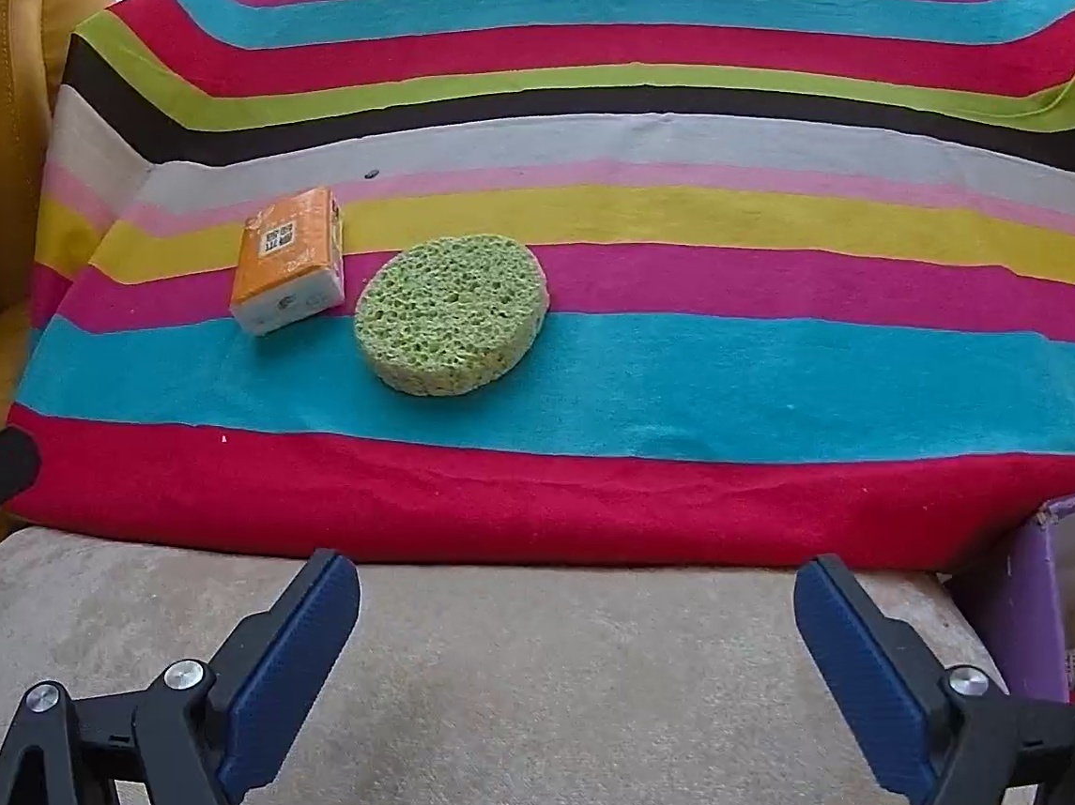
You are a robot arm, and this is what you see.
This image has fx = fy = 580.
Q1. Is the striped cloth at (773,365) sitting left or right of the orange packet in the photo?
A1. right

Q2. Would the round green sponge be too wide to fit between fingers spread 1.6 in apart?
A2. yes

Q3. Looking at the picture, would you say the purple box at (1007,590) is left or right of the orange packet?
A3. right

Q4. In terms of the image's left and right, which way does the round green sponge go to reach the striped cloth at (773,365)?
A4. right

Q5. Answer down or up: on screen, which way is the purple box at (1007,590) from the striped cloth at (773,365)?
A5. down

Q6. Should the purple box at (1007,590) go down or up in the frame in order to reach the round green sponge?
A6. up

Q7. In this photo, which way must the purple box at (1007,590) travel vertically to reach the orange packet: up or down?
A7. up

